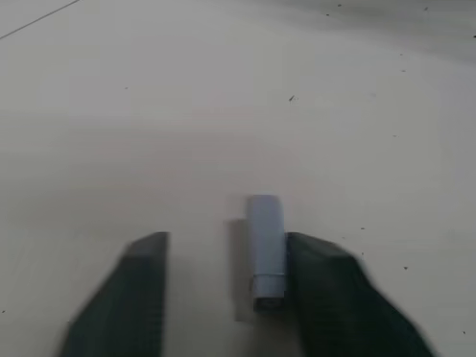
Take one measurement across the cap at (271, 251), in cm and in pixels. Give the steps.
Actual size ≈ 1.0 cm
Opposite edges: (247, 253), (285, 251)
Size in pixels = √((285 - 247)² + (253 - 251)²) = 38 px
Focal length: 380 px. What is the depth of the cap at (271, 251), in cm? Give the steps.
Distance = focal length · actual size / size in pixels = 380 · 1.0 / 38 = 10.0 cm
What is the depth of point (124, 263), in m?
0.089
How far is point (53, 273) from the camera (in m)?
0.094
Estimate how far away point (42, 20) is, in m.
0.206
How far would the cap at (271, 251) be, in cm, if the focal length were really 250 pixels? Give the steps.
Distance = focal length · actual size / size in pixels = 250 · 1.0 / 38 = 6.6 cm
